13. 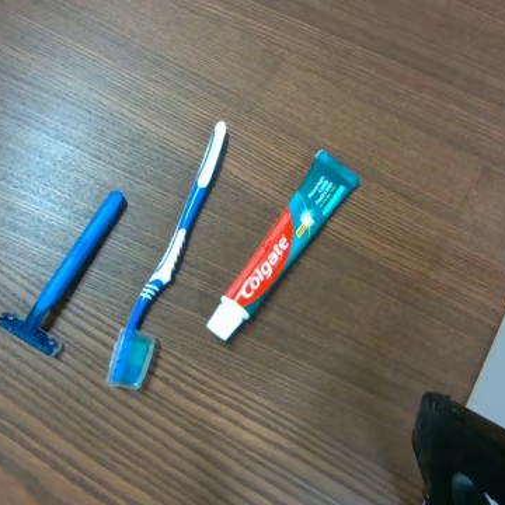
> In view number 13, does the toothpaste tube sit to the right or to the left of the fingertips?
right
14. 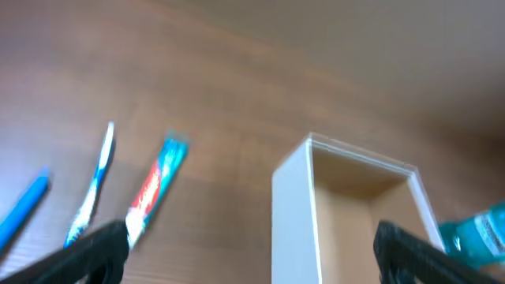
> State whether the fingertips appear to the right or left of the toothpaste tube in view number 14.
right
